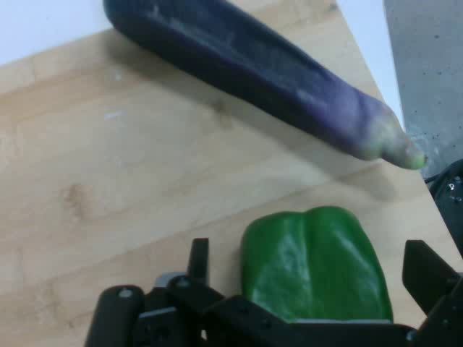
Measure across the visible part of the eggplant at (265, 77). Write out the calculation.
Physical size ≈ 4.0 cm
Endpoints: (251, 103), (286, 40)
Size in pixels = √((286 - 251)² + (103 - 40)²) = 72 px
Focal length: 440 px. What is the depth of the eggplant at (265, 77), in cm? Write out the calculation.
Depth = focal length × physical size / size in pixels = 440 × 4.0 / 72 = 24.4 cm
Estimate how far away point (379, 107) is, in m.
0.23
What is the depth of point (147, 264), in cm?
23.7
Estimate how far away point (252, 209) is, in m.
0.24
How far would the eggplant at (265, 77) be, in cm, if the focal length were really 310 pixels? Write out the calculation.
Depth = focal length × physical size / size in pixels = 310 × 4.0 / 72 = 17.2 cm
